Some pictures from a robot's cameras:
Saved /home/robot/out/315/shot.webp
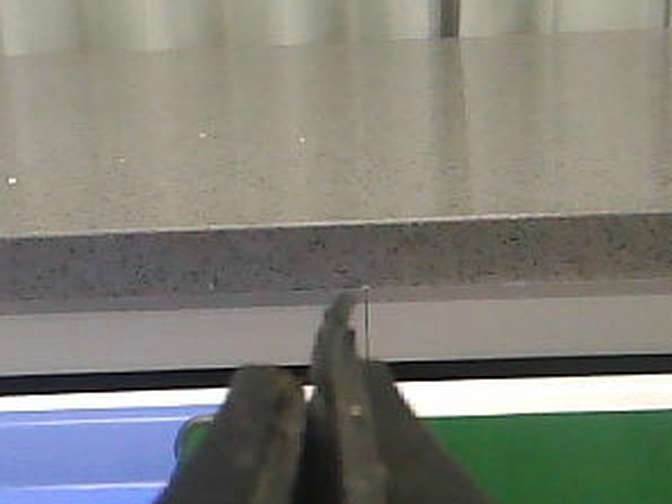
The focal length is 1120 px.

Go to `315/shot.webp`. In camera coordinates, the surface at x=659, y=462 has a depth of 16 inches.
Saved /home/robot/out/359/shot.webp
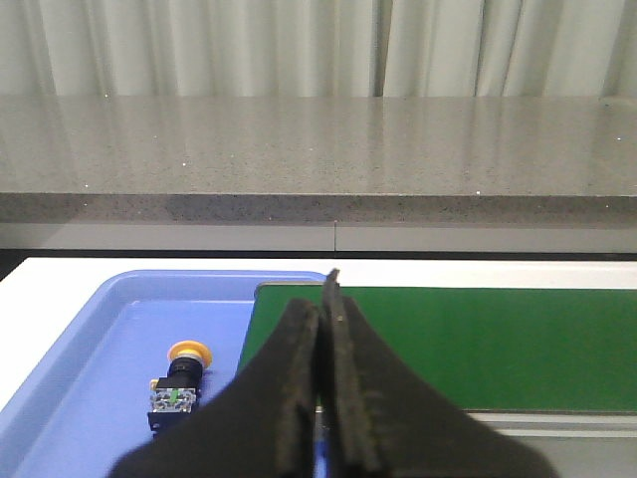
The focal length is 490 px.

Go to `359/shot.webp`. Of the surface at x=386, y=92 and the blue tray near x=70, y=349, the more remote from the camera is the surface at x=386, y=92.
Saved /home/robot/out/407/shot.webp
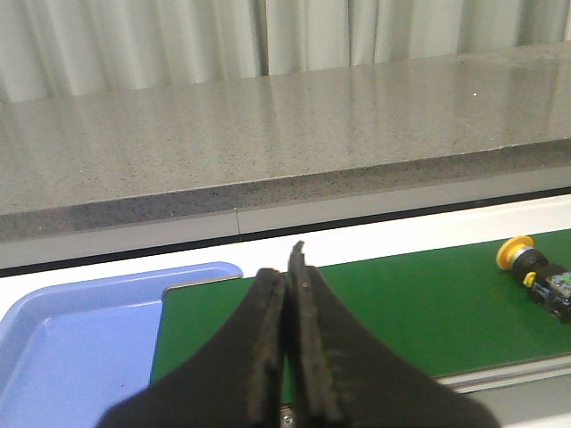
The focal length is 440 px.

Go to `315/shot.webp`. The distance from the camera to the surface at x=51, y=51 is 45 inches.
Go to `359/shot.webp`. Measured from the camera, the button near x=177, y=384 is 16 inches away.
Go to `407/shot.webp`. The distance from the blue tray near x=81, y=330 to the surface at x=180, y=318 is 7 inches.
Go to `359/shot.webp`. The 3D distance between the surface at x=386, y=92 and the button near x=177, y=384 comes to 34 inches.
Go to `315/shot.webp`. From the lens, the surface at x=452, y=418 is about 17 inches away.
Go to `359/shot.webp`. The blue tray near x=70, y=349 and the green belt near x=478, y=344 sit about 14 inches from each other.
